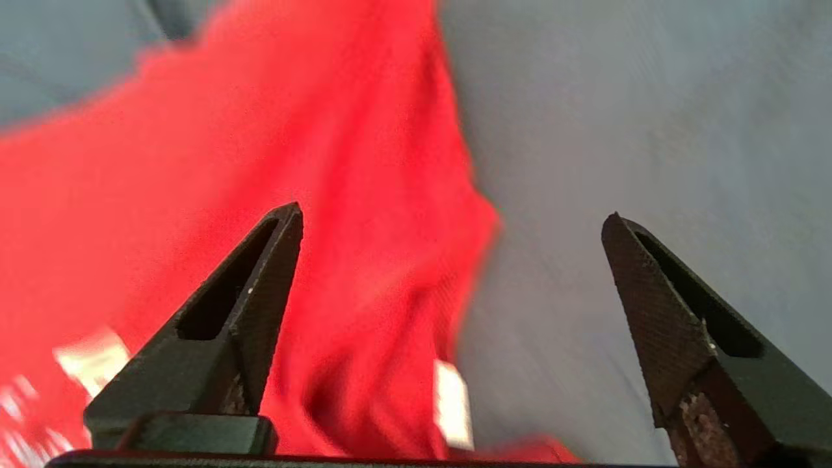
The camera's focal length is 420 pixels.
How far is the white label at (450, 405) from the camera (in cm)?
24.7
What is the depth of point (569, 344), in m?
0.229
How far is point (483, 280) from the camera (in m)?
0.240
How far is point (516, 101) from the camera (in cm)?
23.0
